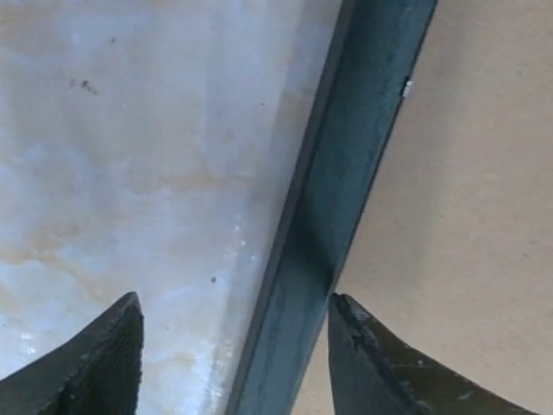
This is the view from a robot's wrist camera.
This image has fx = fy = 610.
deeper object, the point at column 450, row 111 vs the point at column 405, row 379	the point at column 450, row 111
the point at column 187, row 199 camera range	15.5 centimetres
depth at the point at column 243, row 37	13.8 centimetres
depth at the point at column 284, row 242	15.7 centimetres
